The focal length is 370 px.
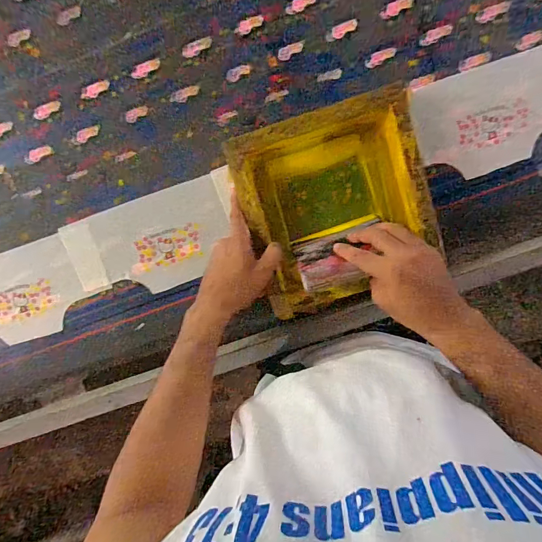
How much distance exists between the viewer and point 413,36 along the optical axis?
1.634 feet

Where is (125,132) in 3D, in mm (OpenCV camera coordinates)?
(-207, -197, 529)

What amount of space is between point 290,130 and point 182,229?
0.20 m

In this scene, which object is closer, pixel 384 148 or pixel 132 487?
pixel 132 487

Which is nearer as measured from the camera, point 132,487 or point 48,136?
point 132,487

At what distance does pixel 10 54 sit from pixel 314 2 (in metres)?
0.44

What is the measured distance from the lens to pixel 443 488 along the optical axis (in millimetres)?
220

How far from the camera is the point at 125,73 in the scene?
0.52 m

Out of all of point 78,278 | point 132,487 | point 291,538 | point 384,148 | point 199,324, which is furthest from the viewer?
point 78,278

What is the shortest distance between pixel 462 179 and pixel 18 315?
68.7 cm

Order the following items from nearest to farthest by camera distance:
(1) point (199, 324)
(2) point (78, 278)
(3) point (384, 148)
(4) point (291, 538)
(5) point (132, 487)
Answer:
(4) point (291, 538) → (5) point (132, 487) → (1) point (199, 324) → (3) point (384, 148) → (2) point (78, 278)

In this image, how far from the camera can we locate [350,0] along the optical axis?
0.50 metres

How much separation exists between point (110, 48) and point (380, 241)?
45.6 cm

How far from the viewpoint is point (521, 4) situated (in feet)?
1.61

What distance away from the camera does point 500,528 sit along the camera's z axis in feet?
0.63

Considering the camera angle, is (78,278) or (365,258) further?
(78,278)

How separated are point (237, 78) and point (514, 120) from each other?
382mm

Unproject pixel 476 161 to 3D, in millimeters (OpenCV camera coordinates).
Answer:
(285, -152, 515)

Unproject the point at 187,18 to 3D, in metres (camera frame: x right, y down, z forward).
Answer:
(-0.114, -0.342, 0.504)

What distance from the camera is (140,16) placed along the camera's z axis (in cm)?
51.2

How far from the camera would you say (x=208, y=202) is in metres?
0.53

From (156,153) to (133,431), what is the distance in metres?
0.37

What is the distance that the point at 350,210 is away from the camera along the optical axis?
52.8 cm
